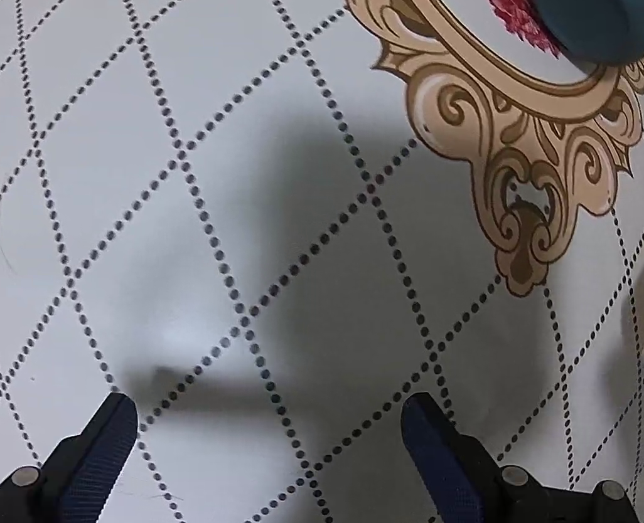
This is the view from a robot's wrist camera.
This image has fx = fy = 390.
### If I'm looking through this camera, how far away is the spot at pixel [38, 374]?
12.4 centimetres.

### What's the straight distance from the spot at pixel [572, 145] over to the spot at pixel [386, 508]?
18.2 centimetres.

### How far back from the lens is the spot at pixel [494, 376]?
14.1 centimetres.

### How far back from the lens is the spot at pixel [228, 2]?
13.6 centimetres.

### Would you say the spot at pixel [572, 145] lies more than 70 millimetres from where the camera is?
Yes.

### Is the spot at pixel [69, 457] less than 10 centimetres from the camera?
Yes.

